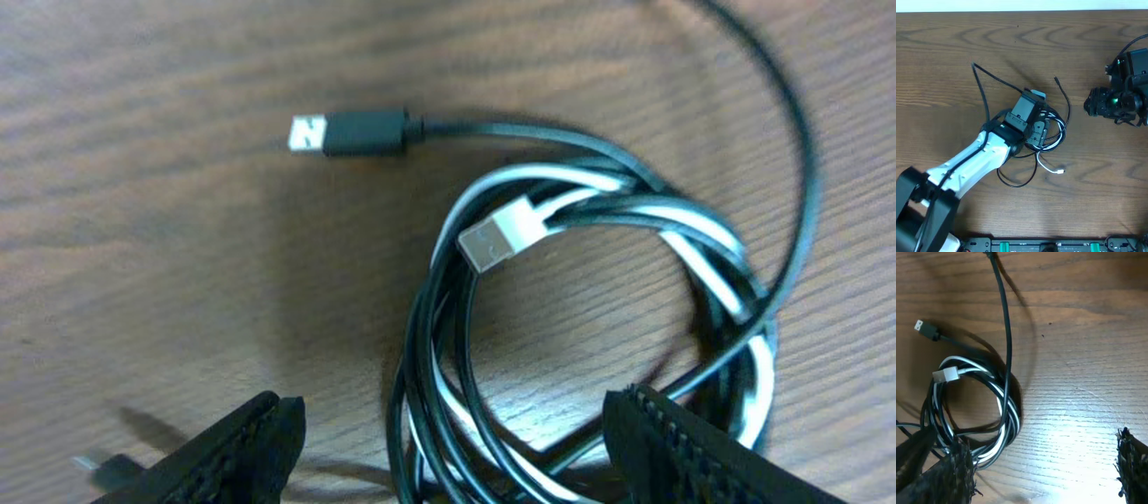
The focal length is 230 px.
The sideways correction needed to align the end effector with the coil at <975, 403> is 3 inches left.
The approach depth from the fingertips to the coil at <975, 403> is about 6 inches.
